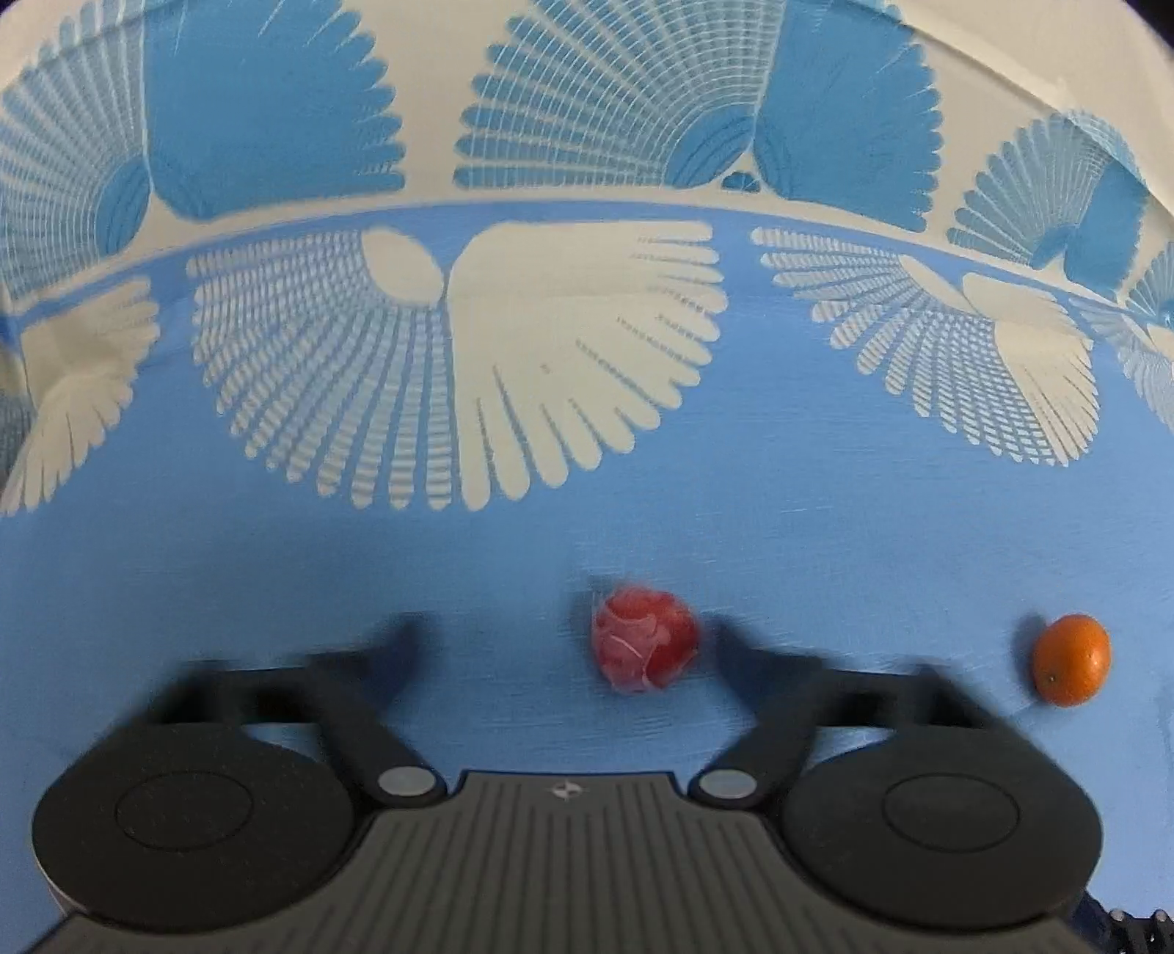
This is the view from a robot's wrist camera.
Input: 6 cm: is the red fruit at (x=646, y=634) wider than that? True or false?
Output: False.
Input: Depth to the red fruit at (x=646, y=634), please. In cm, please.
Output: Around 14.6 cm.
